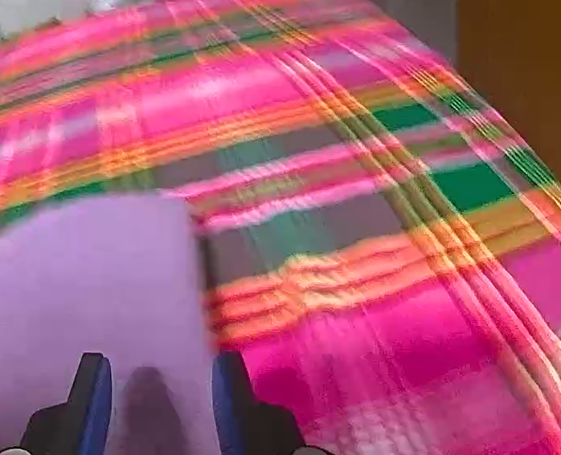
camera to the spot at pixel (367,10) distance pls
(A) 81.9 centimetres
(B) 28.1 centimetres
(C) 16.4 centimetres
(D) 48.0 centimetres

D

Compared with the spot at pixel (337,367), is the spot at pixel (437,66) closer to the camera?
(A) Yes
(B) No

B

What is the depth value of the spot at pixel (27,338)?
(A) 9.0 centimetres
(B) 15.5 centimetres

B

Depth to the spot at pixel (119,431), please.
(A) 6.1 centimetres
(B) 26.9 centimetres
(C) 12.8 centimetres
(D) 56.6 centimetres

C

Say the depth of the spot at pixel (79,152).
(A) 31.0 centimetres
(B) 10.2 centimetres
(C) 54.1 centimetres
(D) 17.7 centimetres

A

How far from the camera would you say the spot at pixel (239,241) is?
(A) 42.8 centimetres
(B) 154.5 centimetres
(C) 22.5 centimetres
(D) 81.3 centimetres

C

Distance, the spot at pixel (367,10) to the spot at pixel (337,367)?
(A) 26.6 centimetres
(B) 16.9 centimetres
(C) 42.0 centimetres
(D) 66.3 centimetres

C

